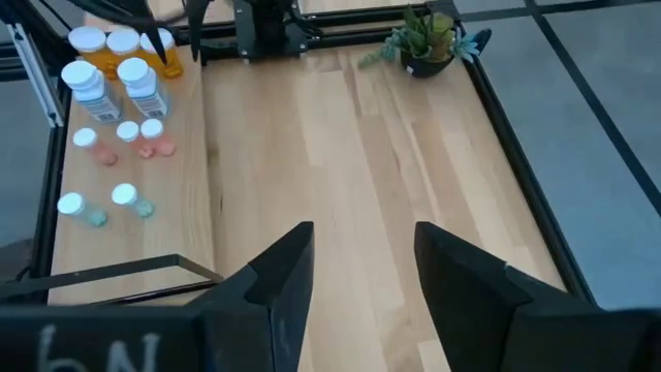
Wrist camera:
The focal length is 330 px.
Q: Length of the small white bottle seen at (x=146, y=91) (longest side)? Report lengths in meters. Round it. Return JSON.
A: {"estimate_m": 0.09}
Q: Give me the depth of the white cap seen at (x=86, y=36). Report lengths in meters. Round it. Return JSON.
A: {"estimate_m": 0.48}
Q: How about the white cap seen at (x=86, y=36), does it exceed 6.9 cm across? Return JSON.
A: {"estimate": false}
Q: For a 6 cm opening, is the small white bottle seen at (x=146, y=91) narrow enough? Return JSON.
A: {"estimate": true}
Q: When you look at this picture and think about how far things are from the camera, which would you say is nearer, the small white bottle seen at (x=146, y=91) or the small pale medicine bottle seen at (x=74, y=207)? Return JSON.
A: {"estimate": "small pale medicine bottle"}
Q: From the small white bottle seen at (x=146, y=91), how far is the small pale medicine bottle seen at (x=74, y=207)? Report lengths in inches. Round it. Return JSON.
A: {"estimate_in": 7}
